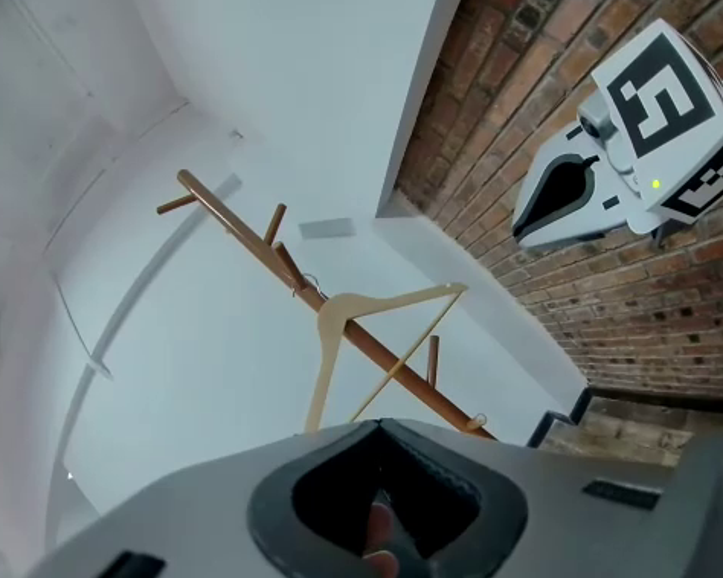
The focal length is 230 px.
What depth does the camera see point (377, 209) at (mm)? Somewhere near 845 mm.
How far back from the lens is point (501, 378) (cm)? Roughly 83 cm from the viewpoint.
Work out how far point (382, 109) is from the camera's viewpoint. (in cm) The depth is 46 cm.
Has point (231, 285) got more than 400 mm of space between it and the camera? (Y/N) Y
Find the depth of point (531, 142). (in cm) Approximately 39 cm.
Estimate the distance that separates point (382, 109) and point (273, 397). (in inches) 39 in
